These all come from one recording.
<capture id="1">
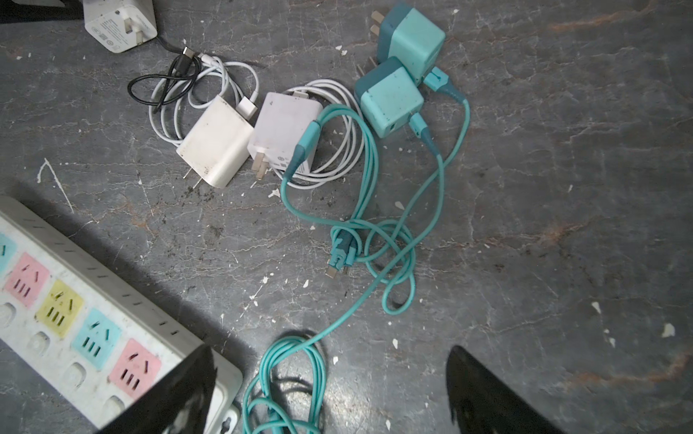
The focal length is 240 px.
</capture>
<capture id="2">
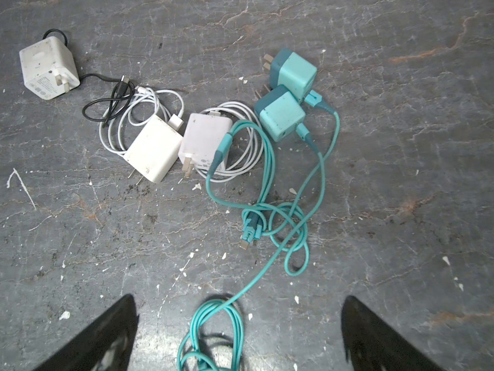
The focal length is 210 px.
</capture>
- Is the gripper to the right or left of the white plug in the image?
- right
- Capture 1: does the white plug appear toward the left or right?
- left
